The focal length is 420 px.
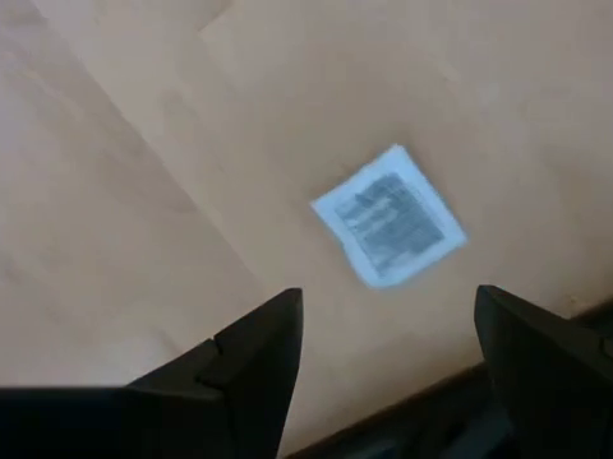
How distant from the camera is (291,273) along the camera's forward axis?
20.5 centimetres

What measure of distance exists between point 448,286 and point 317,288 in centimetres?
6.6

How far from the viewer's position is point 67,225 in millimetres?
205

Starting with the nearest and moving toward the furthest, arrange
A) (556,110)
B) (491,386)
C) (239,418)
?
(239,418)
(556,110)
(491,386)

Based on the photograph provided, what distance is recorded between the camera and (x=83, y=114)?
18.4 centimetres

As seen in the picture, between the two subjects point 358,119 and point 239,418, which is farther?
point 358,119

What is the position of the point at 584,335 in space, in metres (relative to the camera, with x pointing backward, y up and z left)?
(-0.069, -0.019, -0.050)

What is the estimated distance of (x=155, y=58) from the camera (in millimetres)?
173

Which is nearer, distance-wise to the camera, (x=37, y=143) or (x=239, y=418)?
(x=239, y=418)

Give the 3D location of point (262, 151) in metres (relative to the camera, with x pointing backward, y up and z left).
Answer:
(-0.182, 0.034, 0.019)

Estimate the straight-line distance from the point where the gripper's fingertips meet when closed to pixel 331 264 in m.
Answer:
0.095

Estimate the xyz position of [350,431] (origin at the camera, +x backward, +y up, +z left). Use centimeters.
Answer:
(-24.5, -12.2, -2.7)

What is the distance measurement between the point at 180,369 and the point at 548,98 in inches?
6.78

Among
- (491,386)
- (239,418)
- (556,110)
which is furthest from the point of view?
(491,386)

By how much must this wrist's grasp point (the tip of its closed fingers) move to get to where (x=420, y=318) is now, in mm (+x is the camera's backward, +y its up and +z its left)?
(-103, -27, -39)

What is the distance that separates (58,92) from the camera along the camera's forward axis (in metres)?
0.181

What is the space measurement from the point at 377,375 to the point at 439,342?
0.133 ft

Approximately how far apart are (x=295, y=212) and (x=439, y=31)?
0.097 meters

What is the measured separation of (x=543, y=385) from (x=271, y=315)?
53 mm

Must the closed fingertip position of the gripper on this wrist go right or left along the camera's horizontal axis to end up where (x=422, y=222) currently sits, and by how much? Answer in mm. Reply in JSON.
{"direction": "right", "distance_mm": 33}

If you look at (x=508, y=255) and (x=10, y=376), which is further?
(x=10, y=376)

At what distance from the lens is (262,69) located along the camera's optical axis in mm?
169

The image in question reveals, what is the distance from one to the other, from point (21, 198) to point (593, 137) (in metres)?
0.258

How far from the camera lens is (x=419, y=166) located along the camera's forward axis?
17.9 cm

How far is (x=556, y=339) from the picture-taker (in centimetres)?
6.8

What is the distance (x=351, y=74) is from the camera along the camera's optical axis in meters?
0.167

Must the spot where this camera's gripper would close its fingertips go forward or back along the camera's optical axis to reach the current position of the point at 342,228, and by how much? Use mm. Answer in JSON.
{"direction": "forward", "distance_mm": 86}
